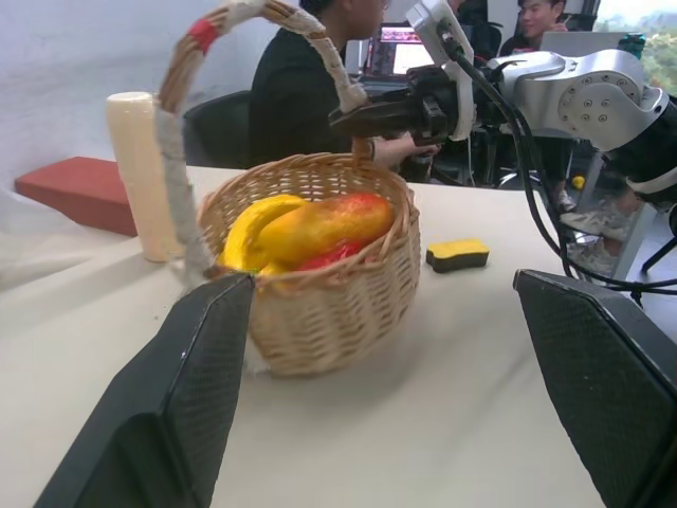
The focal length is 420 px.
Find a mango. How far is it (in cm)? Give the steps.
Position in the image: (309, 232)
Opposite edges: (263, 248), (391, 206)
Apparent size = √((391 - 263)² + (248 - 206)²) = 135 px
Actual size ≈ 11.2 cm
Depth = focal length · actual size / apparent size = 420 · 11.2 / 135 = 34.8 cm
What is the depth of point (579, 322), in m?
0.08
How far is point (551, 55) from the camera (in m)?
0.33
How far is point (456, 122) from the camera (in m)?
0.33
